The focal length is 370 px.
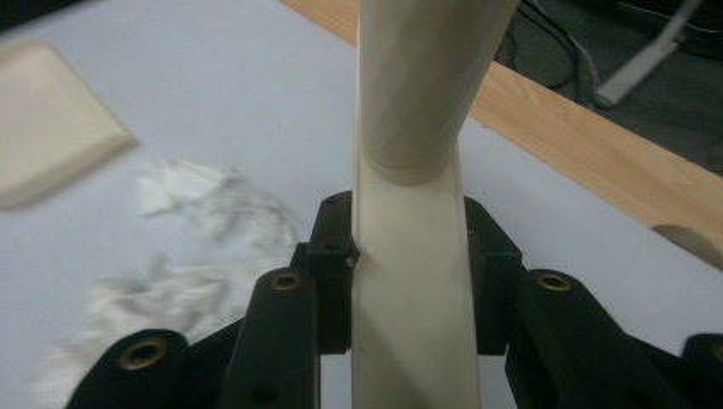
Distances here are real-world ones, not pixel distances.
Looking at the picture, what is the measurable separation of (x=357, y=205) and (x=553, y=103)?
0.950 ft

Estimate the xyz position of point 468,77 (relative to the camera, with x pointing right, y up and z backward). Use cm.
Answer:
(1.9, 2.2, -6.4)

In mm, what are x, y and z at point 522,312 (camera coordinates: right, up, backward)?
(31, -20, -69)

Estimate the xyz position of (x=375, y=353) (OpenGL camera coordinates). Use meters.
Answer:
(0.003, -0.031, -0.078)

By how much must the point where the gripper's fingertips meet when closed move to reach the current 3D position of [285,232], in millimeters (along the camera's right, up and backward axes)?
(-55, -9, -117)

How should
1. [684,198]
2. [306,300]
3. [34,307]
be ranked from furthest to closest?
[684,198] > [34,307] > [306,300]

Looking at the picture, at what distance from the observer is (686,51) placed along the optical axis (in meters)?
1.27

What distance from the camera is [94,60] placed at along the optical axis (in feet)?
1.08

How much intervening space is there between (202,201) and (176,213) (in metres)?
0.02

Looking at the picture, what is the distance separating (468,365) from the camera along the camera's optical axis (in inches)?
2.98

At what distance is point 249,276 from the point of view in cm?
21.4

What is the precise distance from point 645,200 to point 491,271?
251 mm

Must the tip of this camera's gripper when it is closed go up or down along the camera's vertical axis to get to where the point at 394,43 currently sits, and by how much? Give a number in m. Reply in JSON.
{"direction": "up", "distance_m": 0.034}

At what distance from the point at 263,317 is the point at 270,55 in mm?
310

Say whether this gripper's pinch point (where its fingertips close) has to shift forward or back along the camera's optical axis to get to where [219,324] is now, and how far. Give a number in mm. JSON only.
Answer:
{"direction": "forward", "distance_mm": 87}

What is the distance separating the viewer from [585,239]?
0.22 metres

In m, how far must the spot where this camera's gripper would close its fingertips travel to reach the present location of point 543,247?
0.15

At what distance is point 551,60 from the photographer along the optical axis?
4.199 ft

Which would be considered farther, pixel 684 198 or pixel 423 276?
pixel 684 198

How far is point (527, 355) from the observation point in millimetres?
68

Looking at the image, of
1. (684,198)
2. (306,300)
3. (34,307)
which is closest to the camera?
(306,300)

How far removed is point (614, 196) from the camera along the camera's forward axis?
0.857 ft

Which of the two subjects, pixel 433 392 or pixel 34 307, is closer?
pixel 433 392

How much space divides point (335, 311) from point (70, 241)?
0.23 meters

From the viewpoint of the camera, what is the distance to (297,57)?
0.32 m

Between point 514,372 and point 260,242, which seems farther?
point 260,242
